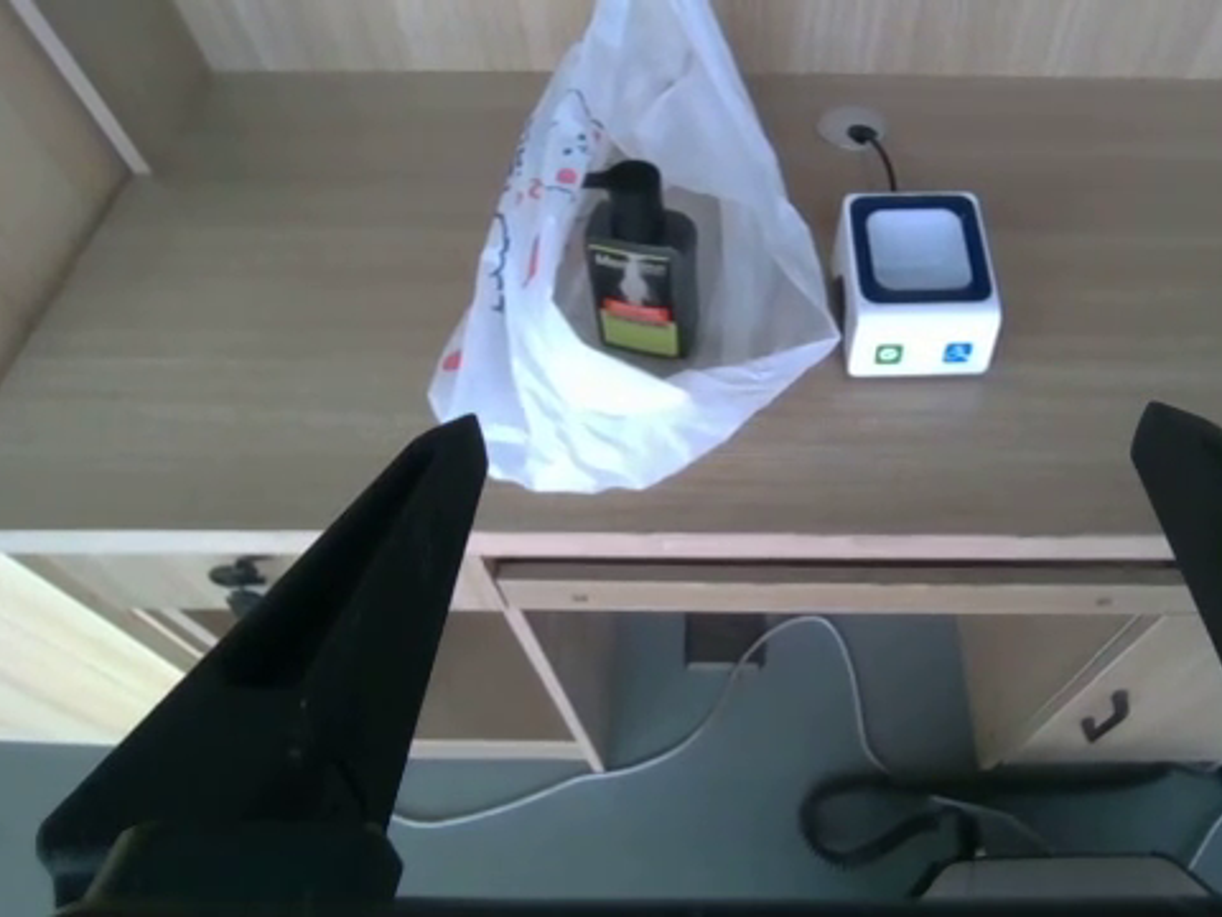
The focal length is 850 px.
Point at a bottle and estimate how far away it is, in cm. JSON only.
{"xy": [640, 233], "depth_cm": 48.7}
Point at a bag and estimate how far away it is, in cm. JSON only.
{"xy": [602, 419], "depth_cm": 44.4}
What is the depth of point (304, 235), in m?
0.639
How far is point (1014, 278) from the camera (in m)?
0.617
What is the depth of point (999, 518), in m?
0.503
